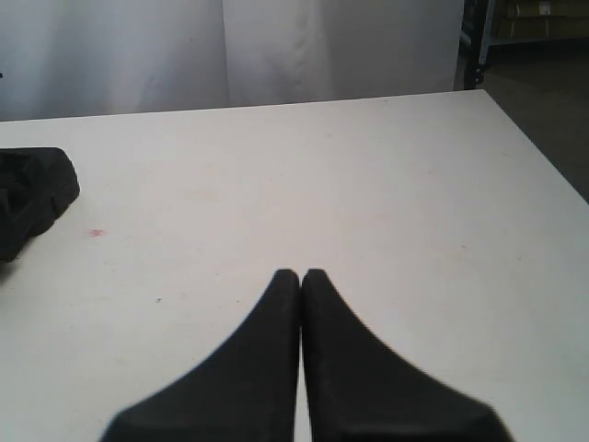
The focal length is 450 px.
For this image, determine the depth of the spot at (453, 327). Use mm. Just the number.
325

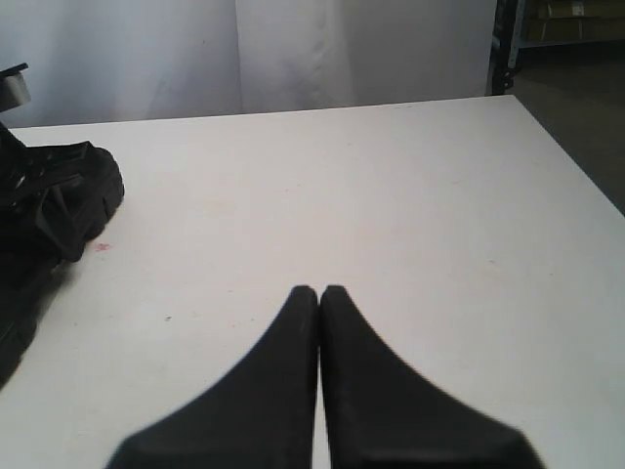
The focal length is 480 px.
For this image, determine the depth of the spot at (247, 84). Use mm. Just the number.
772

